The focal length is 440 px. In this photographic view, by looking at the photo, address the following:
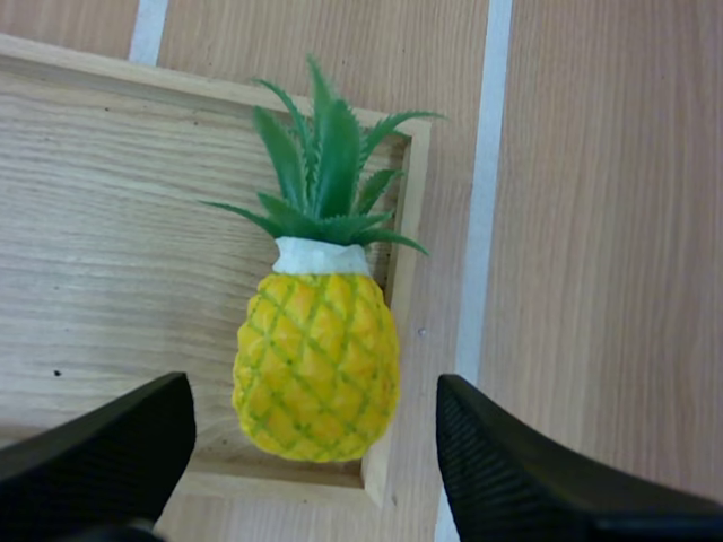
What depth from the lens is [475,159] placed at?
0.211 m

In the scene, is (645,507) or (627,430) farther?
(627,430)

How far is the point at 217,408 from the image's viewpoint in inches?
7.07

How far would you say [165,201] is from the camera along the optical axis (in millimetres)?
182

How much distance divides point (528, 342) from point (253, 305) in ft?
0.435

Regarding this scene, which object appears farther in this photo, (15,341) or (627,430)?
(627,430)

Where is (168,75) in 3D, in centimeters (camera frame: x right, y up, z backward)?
(-7.7, 7.9, -17.1)

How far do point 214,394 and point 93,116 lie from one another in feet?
0.414

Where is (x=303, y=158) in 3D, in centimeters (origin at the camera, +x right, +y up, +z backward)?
(-1.9, 3.7, -13.9)

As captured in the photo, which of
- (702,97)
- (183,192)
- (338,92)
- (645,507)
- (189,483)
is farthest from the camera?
(702,97)

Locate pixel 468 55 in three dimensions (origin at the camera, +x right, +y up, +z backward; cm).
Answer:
(5.1, 10.8, -21.4)

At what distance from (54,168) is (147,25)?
77mm

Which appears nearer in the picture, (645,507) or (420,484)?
(645,507)

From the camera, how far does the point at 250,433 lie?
14.0 centimetres

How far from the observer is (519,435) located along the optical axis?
8.0cm

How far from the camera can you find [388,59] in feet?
0.685

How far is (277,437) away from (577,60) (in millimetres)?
228

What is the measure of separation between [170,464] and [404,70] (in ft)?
0.624

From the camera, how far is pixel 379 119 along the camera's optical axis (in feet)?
0.602

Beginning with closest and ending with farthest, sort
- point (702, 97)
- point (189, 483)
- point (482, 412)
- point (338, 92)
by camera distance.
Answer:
point (482, 412)
point (189, 483)
point (338, 92)
point (702, 97)

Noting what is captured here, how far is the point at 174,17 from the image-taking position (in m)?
0.197

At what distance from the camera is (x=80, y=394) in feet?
0.566
